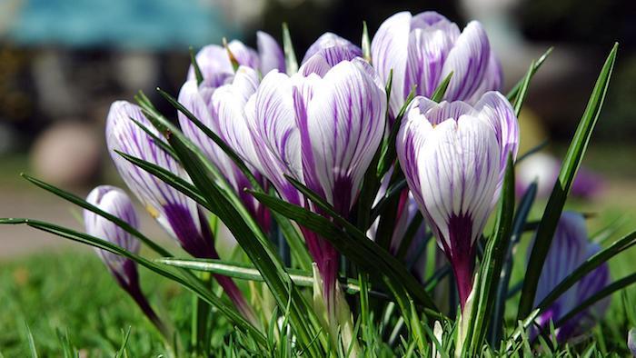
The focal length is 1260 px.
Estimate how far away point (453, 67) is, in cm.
45.3
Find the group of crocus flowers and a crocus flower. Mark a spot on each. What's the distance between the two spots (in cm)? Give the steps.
Group of crocus flowers: at (335, 146), depth ≈ 40.3 cm
Crocus flower: at (311, 137), depth ≈ 40.2 cm
Offset across the image ≈ 0.8 cm
Depth offset = 40.3 − 40.2 = 0.1 cm
Total distance = √(offset across the image² + depth offset²) = √(0.8² + 0.1²) = 0.8 cm
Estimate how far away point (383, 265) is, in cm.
42.6
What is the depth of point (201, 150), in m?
0.469
